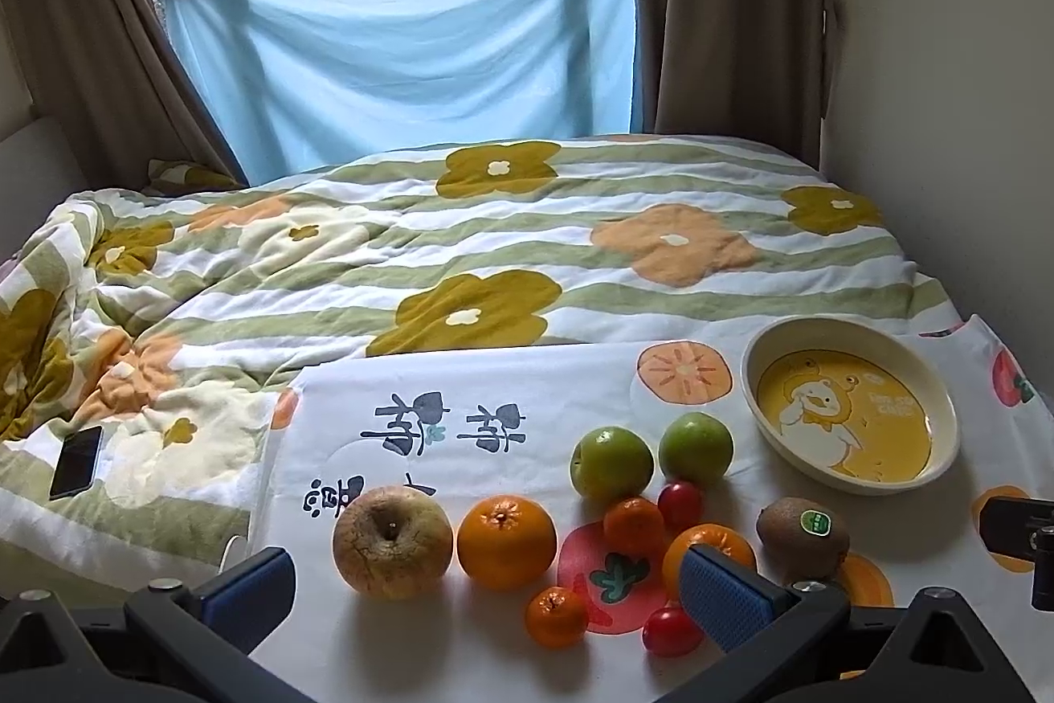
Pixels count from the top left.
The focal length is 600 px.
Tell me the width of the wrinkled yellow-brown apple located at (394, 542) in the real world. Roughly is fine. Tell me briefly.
roughly 7 cm

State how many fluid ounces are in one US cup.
8 fluid ounces

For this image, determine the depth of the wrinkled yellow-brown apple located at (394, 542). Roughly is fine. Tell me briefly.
The camera is 34 cm from the wrinkled yellow-brown apple located at (394, 542).

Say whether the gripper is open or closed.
It is open.

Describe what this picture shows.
A robot gripper faces assorted fruit and a yellow cartoon bowl on a white printed cloth, with a bed covered in a striped floral blanket behind.

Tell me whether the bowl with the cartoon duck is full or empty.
The bowl is empty.

